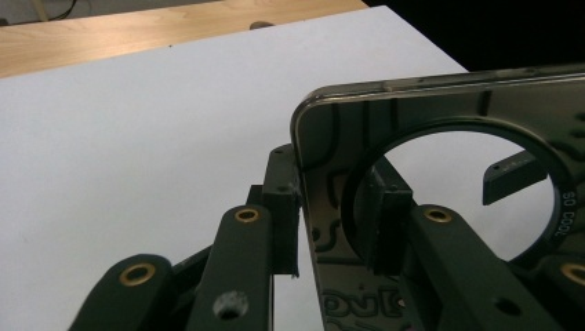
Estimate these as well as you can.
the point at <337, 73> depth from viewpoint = 38.0 cm
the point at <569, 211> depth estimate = 8.8 cm
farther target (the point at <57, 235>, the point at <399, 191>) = the point at <57, 235>
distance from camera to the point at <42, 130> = 23.6 cm
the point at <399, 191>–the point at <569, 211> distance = 5.7 cm
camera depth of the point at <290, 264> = 8.1 cm
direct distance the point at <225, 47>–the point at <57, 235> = 25.5 cm
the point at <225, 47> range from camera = 35.4 cm
